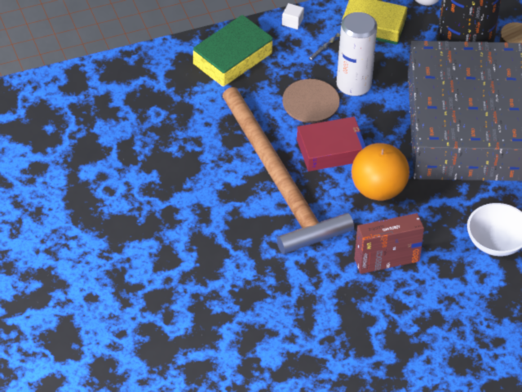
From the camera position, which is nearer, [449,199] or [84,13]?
[449,199]

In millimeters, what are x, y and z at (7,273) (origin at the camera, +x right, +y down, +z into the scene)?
(-357, 110, 3430)

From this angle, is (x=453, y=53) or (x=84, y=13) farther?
(x=84, y=13)

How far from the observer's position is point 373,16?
3.74 meters

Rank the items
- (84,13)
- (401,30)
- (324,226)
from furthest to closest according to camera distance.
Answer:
(84,13) → (401,30) → (324,226)

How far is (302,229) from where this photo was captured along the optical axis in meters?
3.47

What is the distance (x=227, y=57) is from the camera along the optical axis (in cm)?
366.7

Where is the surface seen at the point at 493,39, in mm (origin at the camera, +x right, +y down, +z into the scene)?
(354, -237, 3696)

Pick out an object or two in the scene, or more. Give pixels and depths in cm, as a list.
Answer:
- cube (293, 16): 374.0 cm
- coaster (311, 100): 365.7 cm

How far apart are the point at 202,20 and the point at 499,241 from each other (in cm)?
168.8

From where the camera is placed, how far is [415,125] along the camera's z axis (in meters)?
3.55

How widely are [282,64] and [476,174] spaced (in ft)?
1.19

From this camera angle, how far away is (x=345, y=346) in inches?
132.55

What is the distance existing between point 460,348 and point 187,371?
1.250 feet

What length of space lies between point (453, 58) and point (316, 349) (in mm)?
539

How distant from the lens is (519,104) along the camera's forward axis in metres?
3.57

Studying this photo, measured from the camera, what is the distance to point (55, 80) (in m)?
3.67

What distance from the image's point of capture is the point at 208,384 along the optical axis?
10.887ft
